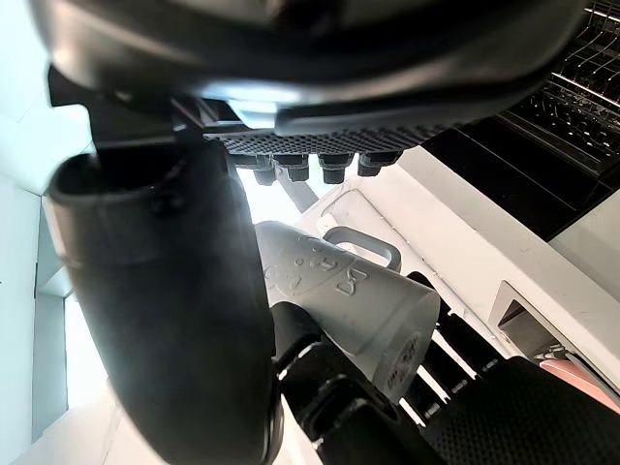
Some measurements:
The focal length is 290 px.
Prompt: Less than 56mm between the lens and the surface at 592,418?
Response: no

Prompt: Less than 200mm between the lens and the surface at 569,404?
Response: yes

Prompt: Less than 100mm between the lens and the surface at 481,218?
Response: no

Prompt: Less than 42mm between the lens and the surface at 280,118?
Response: no

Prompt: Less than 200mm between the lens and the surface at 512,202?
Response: no

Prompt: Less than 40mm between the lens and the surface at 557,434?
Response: no

